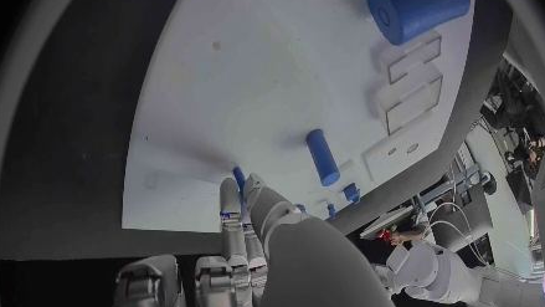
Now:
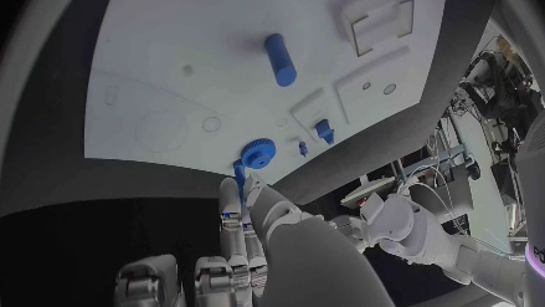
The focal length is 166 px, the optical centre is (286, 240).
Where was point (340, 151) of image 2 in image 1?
[363, 201]
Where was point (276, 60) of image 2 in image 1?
[319, 160]
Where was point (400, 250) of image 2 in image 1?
[425, 295]
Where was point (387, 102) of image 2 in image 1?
[409, 157]
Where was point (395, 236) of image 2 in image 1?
[421, 283]
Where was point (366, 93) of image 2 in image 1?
[391, 157]
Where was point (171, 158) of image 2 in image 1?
[207, 227]
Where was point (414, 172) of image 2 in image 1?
[431, 198]
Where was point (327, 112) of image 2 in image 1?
[354, 177]
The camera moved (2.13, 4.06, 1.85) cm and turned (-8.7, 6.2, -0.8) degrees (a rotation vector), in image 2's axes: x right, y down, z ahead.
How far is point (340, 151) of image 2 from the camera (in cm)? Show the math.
Match in image 1: (363, 201)
Lens distortion: too large to triangulate
Depth ≈ 38.6 cm
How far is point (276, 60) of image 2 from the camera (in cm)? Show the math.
Match in image 1: (319, 160)
Lens distortion: too large to triangulate
Depth ≈ 9.6 cm
